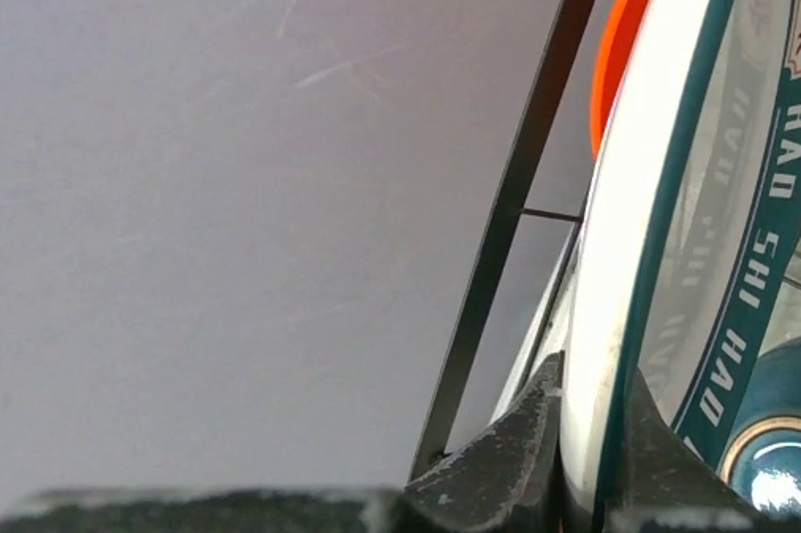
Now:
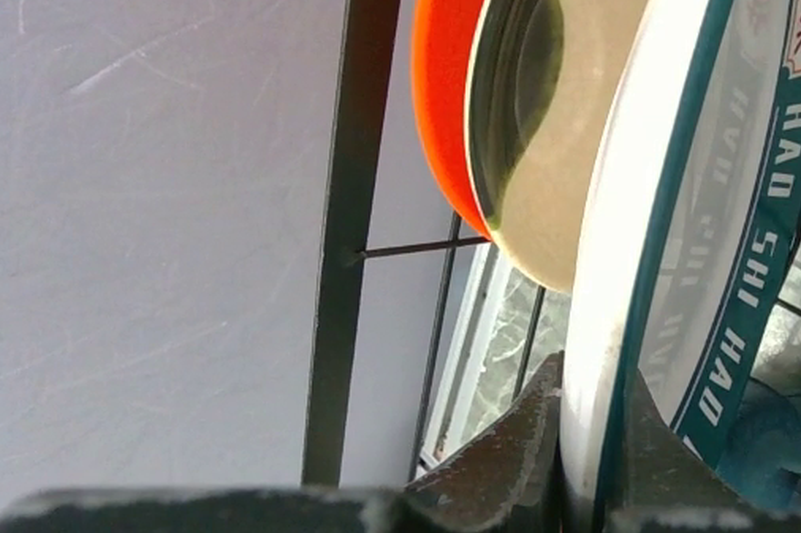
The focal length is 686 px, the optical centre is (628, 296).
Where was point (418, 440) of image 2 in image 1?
hidden
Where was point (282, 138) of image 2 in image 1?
[424, 152]
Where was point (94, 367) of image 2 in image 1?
[237, 322]
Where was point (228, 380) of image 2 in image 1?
[329, 361]
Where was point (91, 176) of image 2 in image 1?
[286, 154]
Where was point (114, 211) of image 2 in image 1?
[293, 186]
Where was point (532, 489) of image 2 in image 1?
on the gripper
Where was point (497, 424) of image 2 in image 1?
on the gripper
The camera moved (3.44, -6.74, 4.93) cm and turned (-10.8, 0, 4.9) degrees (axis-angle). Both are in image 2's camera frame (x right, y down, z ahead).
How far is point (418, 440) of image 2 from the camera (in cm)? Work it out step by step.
Match in image 1: hidden, so can't triangulate
Estimated depth ≈ 50.8 cm
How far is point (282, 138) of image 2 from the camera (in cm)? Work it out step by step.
Match in image 1: (424, 152)
Lens distortion: small
With the camera's turn undone = (424, 152) rotated by (10.8, 0, -4.9) degrees = (394, 29)
Parallax in x = 394 - 282 = 112 px
Pixels from centre = 394 - 628 = -234 px
Depth = (focal length · move right - pixels from centre · move ahead) / parallax = (686 · 3.44 - (-234) · 4.93) / 112 = (2359.84 - (-1153.62)) / 112 = 3513.46 / 112 = 31.4 cm
